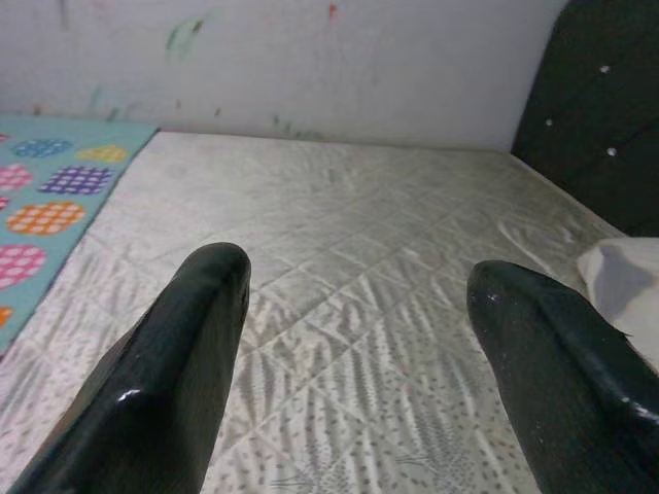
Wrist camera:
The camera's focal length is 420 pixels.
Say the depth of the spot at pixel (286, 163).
1156 mm
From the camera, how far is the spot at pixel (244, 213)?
894 mm
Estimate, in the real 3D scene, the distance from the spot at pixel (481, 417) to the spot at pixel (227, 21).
1152 mm
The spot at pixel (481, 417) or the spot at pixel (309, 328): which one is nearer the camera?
the spot at pixel (481, 417)
